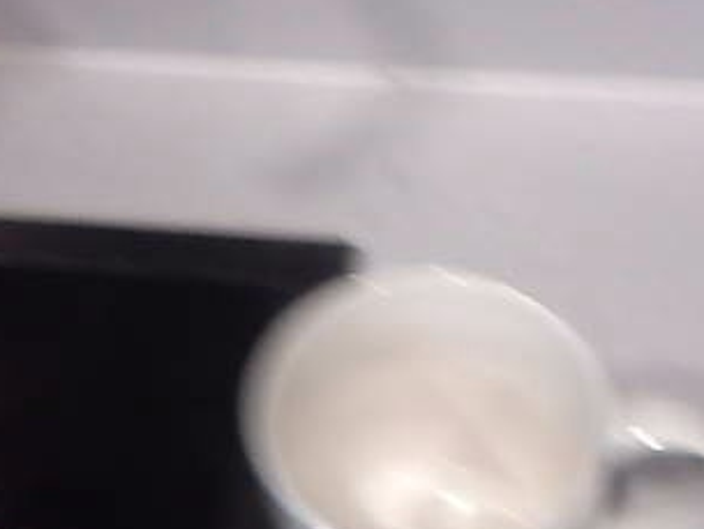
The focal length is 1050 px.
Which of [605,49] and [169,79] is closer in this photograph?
[605,49]

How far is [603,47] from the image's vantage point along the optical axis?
456 mm

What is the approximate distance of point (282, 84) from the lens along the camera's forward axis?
0.489 metres

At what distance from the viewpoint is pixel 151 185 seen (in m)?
0.448

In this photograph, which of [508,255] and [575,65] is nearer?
[508,255]

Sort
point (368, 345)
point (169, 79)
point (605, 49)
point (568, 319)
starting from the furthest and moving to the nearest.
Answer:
point (169, 79)
point (605, 49)
point (568, 319)
point (368, 345)

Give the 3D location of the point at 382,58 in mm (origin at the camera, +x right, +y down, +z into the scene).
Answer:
(14, -92, 481)

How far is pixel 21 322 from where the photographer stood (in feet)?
1.428

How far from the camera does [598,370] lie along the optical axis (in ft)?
0.825

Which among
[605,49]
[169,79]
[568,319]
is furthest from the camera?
[169,79]

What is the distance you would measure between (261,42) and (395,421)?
0.258 m

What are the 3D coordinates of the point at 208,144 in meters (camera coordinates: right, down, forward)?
(-0.061, -0.051, 0.464)

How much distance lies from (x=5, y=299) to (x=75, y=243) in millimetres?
36

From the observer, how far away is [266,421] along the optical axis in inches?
9.75

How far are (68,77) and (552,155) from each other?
22.5cm

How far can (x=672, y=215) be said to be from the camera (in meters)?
0.413

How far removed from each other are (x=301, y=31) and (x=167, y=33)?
2.44 inches

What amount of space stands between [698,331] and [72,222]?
0.806 feet

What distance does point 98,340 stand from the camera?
435 mm

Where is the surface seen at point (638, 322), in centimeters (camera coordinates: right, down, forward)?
(10.5, 2.1, 37.7)

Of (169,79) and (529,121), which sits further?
(169,79)

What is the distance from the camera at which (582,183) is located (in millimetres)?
430

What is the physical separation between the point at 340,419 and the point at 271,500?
31 millimetres
